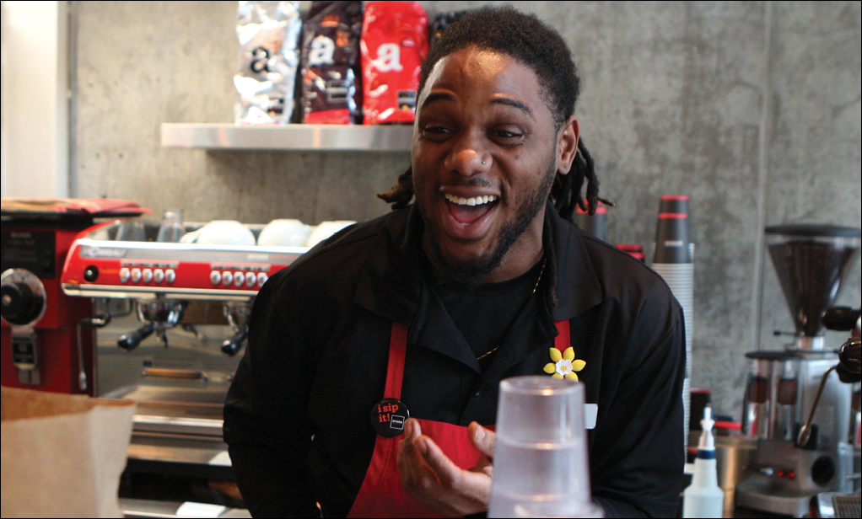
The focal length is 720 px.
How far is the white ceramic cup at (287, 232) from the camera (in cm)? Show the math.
Endpoints: (260, 232), (310, 233)
Physical size ≈ 15.1 cm
Size in the image = √((310 − 260)² + (233 − 232)²) = 50 px
Depth = focal length × physical size / size in the image = 720 × 15.1 / 50 = 217.4 cm
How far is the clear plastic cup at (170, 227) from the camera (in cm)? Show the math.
Endpoints: (170, 208), (170, 242)
Physical size ≈ 10.8 cm
Size in the image = 242 − 208 = 34 px
Depth = focal length × physical size / size in the image = 720 × 10.8 / 34 = 228.7 cm
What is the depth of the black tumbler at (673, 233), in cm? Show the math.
Endpoints: (673, 194), (672, 263)
Physical size ≈ 20.2 cm
Size in the image = √((673 − 672)² + (263 − 194)²) = 69 px
Depth = focal length × physical size / size in the image = 720 × 20.2 / 69 = 210.8 cm
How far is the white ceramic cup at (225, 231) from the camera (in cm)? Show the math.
Endpoints: (197, 236), (255, 238)
Physical size ≈ 17.6 cm
Size in the image = √((255 − 197)² + (238 − 236)²) = 58 px
Depth = focal length × physical size / size in the image = 720 × 17.6 / 58 = 218.5 cm
